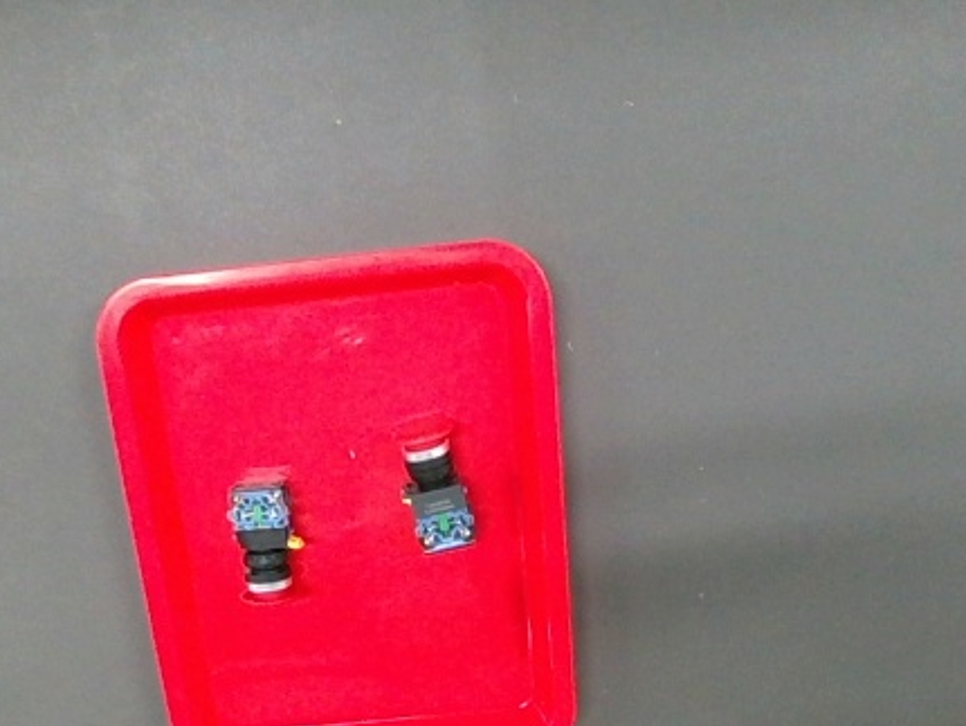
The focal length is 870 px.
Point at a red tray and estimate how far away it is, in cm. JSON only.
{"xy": [398, 659], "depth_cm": 58.6}
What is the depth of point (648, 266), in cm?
52.3
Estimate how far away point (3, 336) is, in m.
0.531
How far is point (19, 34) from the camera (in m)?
0.489
